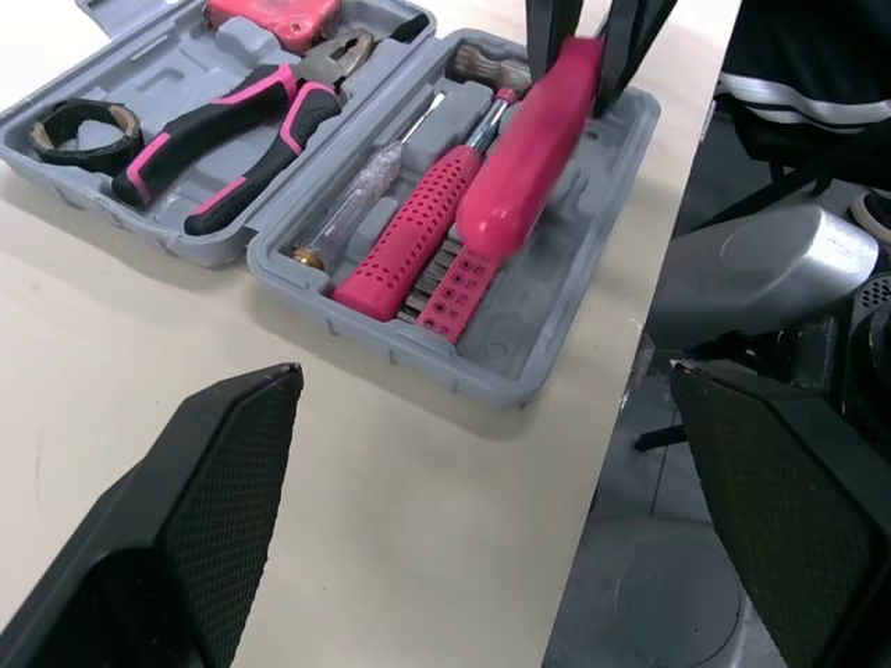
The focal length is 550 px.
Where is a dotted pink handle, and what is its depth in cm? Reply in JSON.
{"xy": [412, 238], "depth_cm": 21.5}
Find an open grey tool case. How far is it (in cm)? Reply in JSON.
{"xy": [461, 365], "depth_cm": 18.5}
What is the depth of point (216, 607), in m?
0.07
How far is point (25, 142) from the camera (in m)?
0.22
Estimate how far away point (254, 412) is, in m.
0.08
